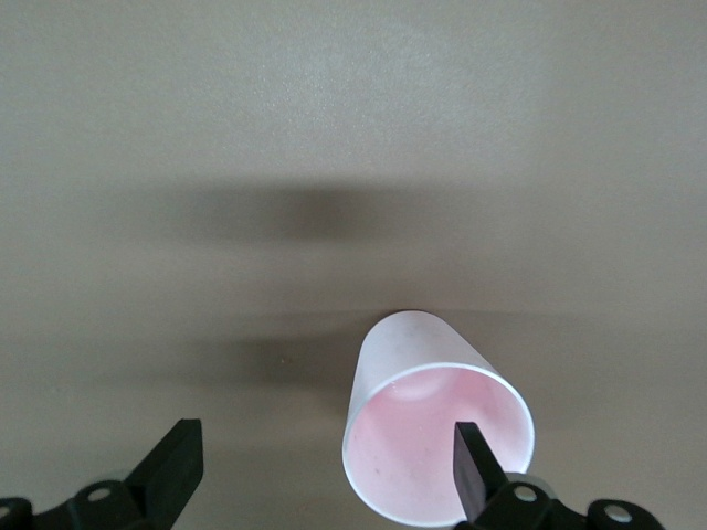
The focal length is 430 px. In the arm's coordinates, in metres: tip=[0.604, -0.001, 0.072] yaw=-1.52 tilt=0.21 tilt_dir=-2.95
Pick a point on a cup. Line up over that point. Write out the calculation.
Cup: pixel (423, 381)
Spot straight below the gripper: (333, 339)
Gap right in the image: about 0.050 m
Gap up in the image: about -0.025 m
Image right, in the arm's axes = (cos(yaw), sin(yaw)) = (cos(-1.52), sin(-1.52)) = (0.051, -0.999)
Image up, in the arm's axes = (-sin(yaw), cos(yaw)) = (0.999, 0.051)
Move = gap right * image right + gap up * image up = 0.050 * (0.051, -0.999) + (-0.025) * (0.999, 0.051) = (-0.022, -0.051) m
Target = tip + move = (0.604, -0.001) + (-0.022, -0.051) = (0.582, -0.052) m
Length of the move = sqrt((-0.022)^2 + (-0.051)^2) = 0.056 m
Lined up before the move (within 0.02 m)? 0.056 >= 0.02, so no
